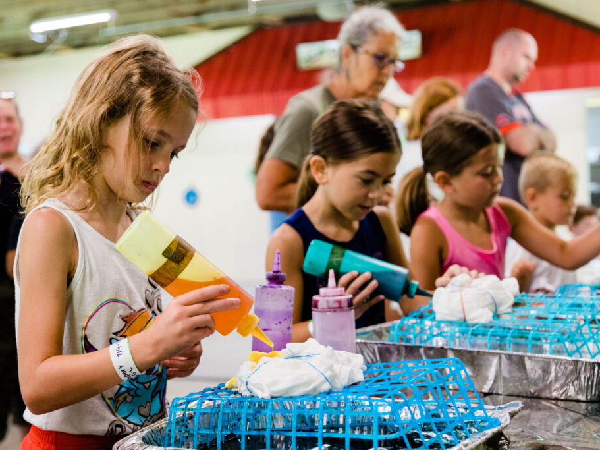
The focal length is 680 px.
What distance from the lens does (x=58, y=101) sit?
131 cm

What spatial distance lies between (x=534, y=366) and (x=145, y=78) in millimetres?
821

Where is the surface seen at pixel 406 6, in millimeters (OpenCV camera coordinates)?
(1295, -2646, 8309)

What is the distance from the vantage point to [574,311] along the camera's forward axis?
1.35 m

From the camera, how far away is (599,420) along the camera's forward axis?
106 cm

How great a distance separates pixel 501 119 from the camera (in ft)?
13.8

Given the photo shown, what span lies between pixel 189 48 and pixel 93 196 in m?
9.22

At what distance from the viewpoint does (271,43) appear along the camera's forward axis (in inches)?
358

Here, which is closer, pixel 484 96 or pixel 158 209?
pixel 484 96

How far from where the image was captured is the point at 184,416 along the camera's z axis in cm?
86

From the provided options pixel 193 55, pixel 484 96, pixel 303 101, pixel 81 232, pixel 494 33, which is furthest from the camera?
pixel 193 55

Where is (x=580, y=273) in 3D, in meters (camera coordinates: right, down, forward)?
(0.89, 0.15, 2.17)

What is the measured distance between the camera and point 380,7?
2603 mm

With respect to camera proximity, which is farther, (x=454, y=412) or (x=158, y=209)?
(x=158, y=209)

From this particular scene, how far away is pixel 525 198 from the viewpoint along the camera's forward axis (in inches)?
126

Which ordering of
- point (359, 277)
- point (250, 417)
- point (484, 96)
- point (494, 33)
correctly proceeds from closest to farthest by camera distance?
point (250, 417), point (359, 277), point (484, 96), point (494, 33)

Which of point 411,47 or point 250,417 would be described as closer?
point 250,417

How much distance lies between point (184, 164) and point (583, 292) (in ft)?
30.6

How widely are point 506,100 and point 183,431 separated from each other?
386cm

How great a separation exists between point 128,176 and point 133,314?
227 mm

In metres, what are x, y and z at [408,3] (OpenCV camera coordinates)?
(1.31, -2.69, 8.31)

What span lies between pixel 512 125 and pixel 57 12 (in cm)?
747

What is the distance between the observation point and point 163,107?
1.10 meters
